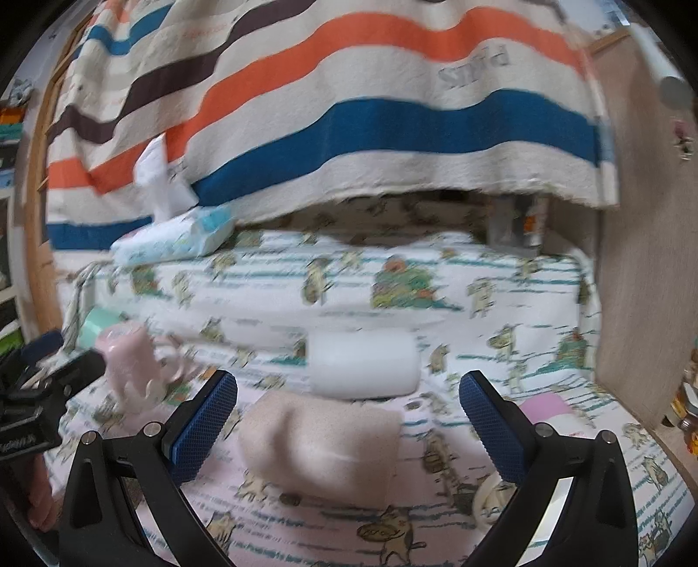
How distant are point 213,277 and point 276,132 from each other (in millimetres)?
216

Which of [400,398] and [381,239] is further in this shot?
[381,239]

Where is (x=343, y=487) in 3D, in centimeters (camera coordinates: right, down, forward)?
(-0.3, 12.3, 13.8)

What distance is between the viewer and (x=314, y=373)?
0.794 feet

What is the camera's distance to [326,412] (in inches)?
6.67

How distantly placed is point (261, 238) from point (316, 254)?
14.7cm

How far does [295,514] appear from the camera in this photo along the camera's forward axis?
14.4 cm

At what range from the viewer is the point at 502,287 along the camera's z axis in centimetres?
29.6

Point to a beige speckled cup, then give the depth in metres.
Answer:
(321, 445), 0.144 metres

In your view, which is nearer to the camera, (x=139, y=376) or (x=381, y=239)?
(x=139, y=376)

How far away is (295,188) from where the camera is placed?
0.34m

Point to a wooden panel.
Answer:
[646, 262]

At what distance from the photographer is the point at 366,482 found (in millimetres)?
133

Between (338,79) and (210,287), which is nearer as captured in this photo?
(338,79)

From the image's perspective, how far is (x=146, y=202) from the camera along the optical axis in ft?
1.14

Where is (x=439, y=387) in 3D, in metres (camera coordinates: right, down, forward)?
(0.116, 0.121, 0.317)

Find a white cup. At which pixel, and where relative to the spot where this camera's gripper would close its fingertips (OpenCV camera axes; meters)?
[362,364], offset (0.012, 0.031, 0.122)

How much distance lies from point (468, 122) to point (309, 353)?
0.33 metres

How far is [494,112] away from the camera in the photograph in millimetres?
216

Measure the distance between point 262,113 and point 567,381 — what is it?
587 mm
